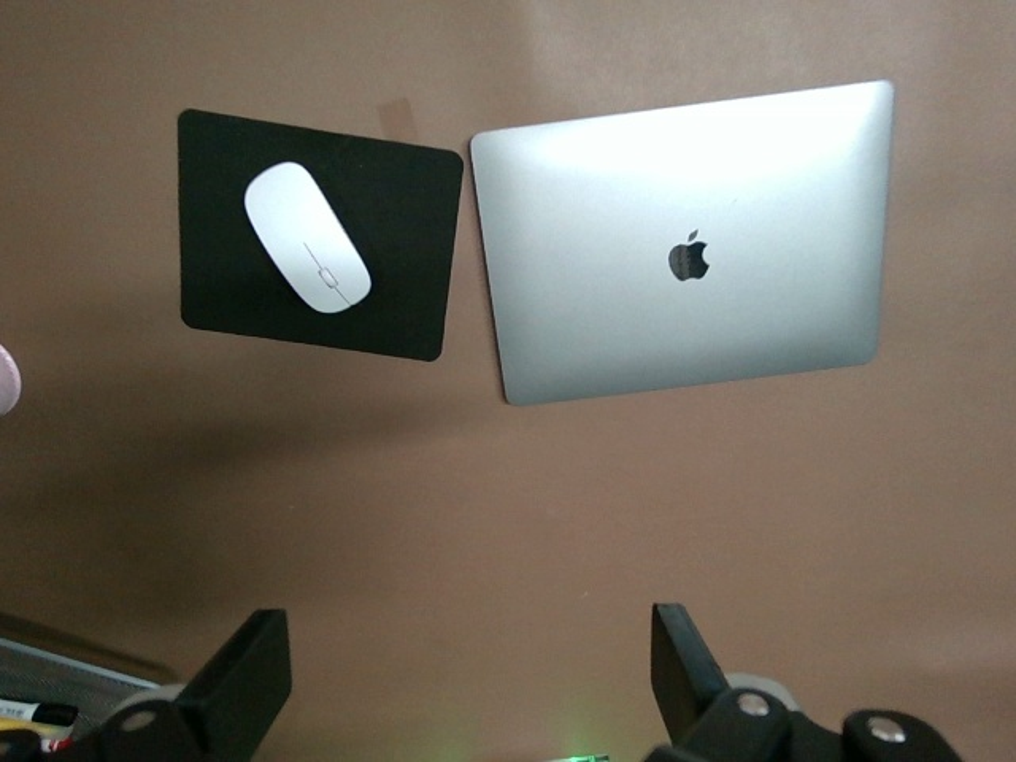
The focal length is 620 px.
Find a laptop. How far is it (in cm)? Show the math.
Position in the image: (686, 245)
Edges: (488, 271), (884, 220)
Apparent size = √((884 − 488)² + (271 − 220)²) = 399 px
Physical size ≈ 30.1 cm
Depth = focal length × physical size ÷ apparent size = 620 × 30.1 ÷ 399 = 46.8 cm
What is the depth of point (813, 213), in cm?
45.7
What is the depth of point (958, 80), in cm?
43.3
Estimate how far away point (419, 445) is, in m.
0.523
